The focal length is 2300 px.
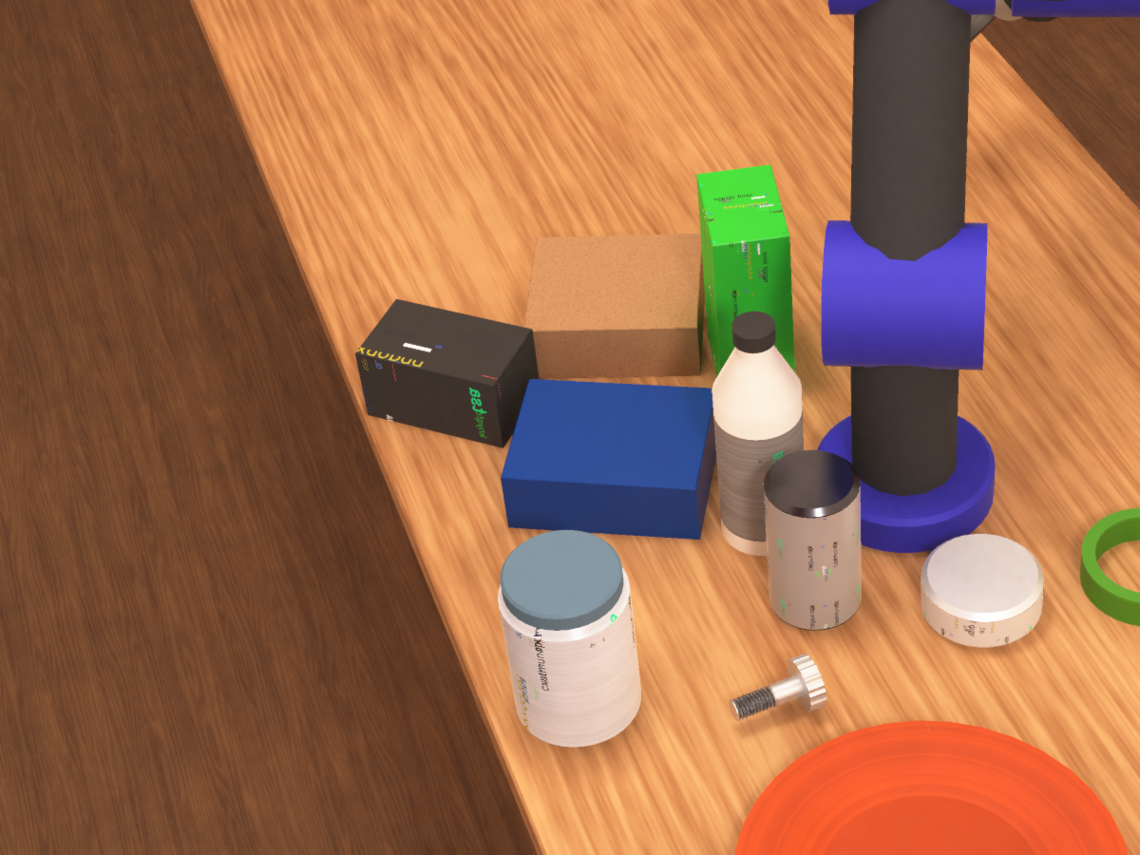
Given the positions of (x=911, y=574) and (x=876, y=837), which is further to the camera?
(x=911, y=574)

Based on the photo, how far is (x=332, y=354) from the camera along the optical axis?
2.925 m

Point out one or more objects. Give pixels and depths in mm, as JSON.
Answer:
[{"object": "box", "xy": [446, 371], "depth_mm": 1781}, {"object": "can", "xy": [981, 590], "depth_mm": 1606}]

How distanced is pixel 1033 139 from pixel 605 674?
76.4cm

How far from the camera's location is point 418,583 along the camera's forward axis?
8.577ft

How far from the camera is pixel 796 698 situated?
5.167 feet

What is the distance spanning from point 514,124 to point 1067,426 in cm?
63.1

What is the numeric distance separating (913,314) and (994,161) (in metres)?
0.514

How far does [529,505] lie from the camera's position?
1.724 metres

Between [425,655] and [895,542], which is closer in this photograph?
[895,542]

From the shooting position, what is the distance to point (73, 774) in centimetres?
245.5

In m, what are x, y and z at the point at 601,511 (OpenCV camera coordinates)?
(0.024, 0.063, 1.714)

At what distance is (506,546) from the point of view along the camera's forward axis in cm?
173.1

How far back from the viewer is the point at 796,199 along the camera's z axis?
6.593ft

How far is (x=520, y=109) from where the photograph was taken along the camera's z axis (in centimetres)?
215.0

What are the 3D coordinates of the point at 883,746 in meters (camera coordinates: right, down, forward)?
(0.209, 0.213, 1.539)

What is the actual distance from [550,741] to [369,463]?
1227 mm

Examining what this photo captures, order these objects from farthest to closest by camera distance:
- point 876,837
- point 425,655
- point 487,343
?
point 425,655 > point 487,343 > point 876,837
